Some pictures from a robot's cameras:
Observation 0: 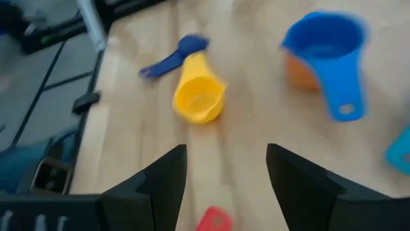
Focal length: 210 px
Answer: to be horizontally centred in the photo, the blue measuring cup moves left.
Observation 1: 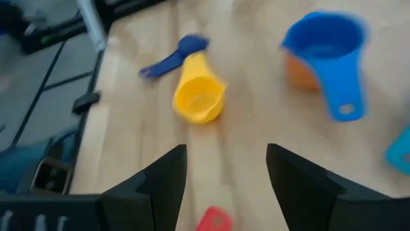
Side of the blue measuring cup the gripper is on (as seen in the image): left
